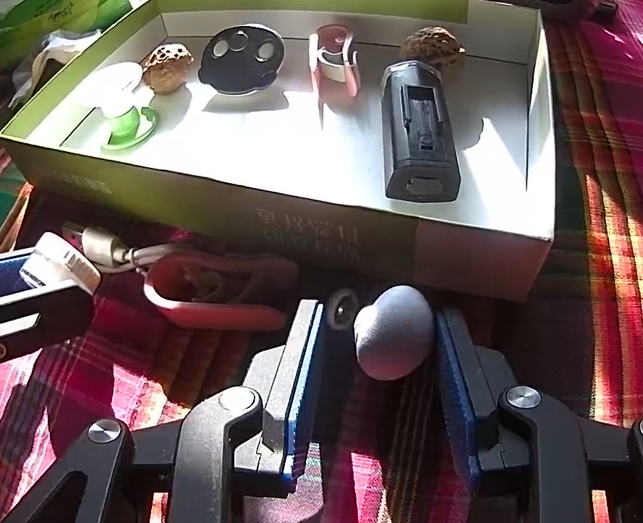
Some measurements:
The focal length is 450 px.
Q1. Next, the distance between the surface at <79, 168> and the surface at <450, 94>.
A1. 17.1 centimeters.

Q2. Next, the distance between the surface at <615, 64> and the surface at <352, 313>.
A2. 22.1 centimeters.

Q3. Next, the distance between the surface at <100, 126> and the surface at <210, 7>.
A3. 10.1 centimeters.

